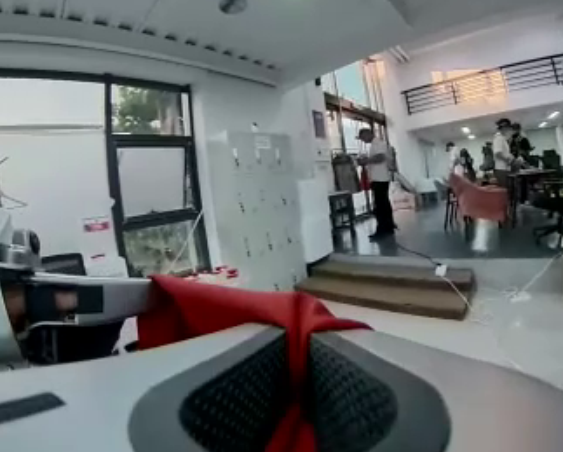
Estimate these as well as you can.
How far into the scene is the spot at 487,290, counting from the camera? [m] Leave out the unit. 1.977
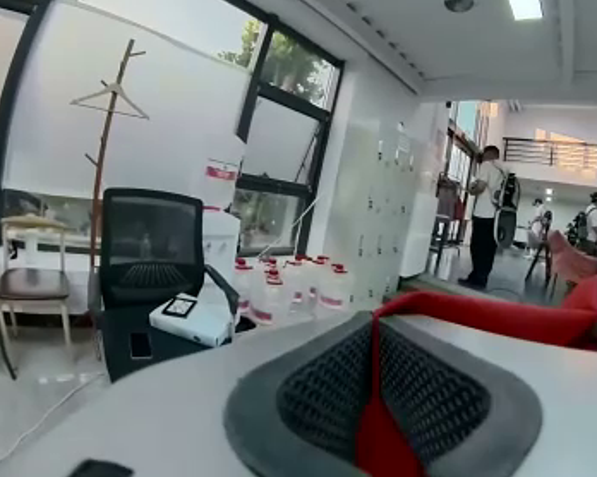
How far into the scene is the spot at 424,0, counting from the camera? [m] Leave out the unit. 1.368
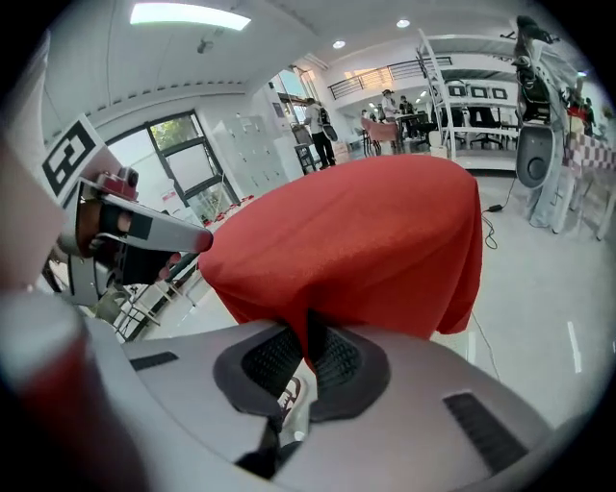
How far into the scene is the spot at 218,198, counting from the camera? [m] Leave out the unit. 2.432
